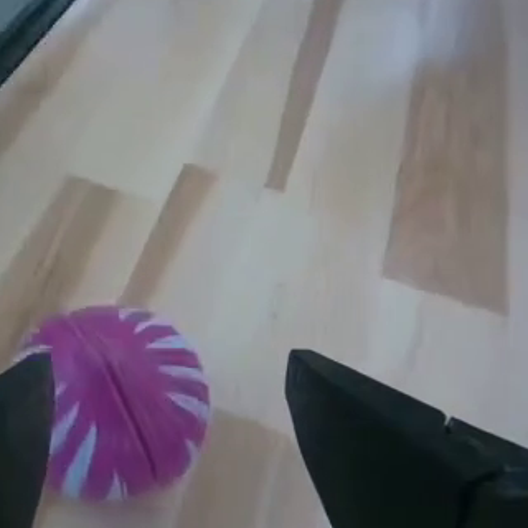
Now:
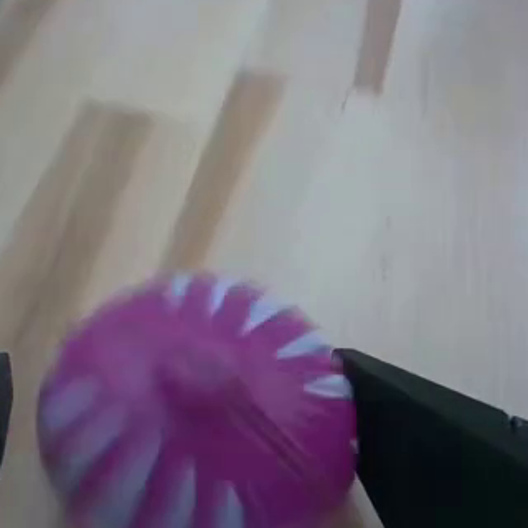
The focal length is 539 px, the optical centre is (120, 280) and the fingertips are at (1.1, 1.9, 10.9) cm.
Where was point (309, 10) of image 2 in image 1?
[239, 123]
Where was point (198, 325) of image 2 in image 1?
[128, 342]
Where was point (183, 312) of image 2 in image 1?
[121, 331]
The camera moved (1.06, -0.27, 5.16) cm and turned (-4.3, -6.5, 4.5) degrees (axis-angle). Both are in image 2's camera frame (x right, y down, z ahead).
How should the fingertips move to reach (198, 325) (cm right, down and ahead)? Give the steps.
Same point in image 1: (128, 342)
Lens distortion: small
With the camera's turn undone = (128, 342) rotated by (4.3, 6.5, -4.5) degrees = (193, 298)
Disparity in y = 298 - 325 = -27 px
Pixels from centre = 298 - 280 = 18 px
Depth = (focal length · move down - pixels from centre · move ahead) / disparity = (539 · (-0.27) - 18 · 5.16) / (-27) = (-145.53 - 92.88) / (-27) = -238.41 / (-27) = 8.8 cm
Right of the camera = (x - centre x) · depth / focal length = (198 - 120) · 8.8 / 539 = 1.3 cm
Down from the camera = (y - centre y) · depth / focal length = (325 - 280) · 8.8 / 539 = 0.7 cm
Offset = (right, down, depth) - fingertips = (1.3, 0.7, 8.8) - (1.1, 1.9, 10.9) = (0.2, -1.2, -2.1) cm
Is that point where the fingertips would close? maybe
